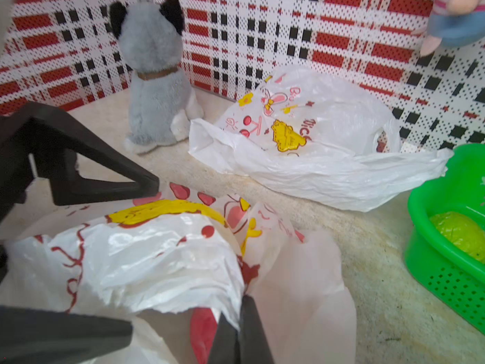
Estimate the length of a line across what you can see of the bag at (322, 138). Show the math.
Real span: about 39.3 cm
Edge pixels: (228, 108), (438, 176)
Span in the image = sqrt((438 - 228)^2 + (176 - 108)^2) = 221 px
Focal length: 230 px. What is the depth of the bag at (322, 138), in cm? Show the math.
Distance from the camera = focal length * real span / span in the image = 230 * 39.3 / 221 = 40.9 cm
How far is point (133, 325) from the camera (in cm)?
10.7
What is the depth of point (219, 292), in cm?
8.8
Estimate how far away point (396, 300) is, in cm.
28.4
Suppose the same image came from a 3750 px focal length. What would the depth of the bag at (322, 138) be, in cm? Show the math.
Distance from the camera = focal length * real span / span in the image = 3750 * 39.3 / 221 = 666.9 cm
